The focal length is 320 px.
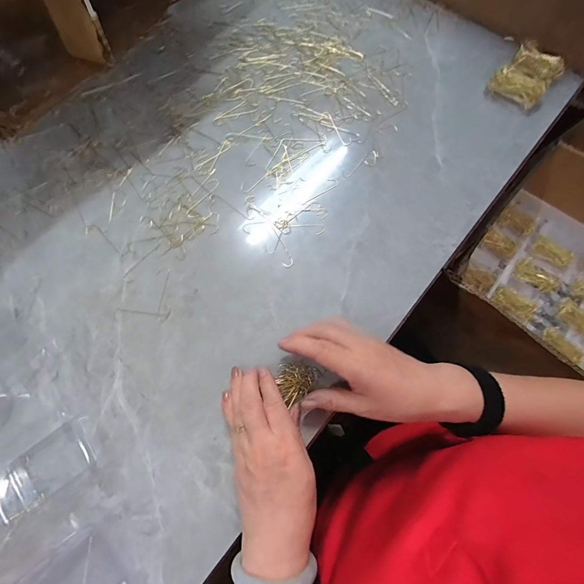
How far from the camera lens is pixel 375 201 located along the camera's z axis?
41.0 centimetres

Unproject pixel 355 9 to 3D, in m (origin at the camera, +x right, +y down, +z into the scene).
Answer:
(0.109, -0.485, 0.545)

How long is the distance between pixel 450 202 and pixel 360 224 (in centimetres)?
12.5

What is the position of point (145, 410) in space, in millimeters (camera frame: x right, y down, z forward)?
(-149, 120, 322)

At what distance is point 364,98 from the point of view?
1.542ft

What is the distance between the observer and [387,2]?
55.5cm

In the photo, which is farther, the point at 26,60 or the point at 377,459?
the point at 26,60

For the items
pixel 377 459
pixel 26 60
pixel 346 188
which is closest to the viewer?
pixel 377 459

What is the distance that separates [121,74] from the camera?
1.568 feet

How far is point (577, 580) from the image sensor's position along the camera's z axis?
0.528ft

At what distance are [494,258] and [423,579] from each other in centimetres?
59.2

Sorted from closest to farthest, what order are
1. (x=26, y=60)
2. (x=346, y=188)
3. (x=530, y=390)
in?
1. (x=530, y=390)
2. (x=346, y=188)
3. (x=26, y=60)

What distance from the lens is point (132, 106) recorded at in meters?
0.46

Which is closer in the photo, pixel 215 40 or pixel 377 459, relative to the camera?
pixel 377 459

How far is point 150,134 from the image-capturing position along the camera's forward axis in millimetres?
440

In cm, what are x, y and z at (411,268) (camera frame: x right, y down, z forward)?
(14.3, -2.8, 37.8)

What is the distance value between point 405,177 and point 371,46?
261 millimetres

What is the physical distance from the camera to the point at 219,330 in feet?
1.14

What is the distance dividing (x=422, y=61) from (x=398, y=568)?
63.6cm

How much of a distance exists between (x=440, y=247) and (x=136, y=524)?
43.2 cm

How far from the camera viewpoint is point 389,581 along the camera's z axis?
0.21 metres

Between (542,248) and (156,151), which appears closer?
(156,151)

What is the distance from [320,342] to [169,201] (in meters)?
0.27
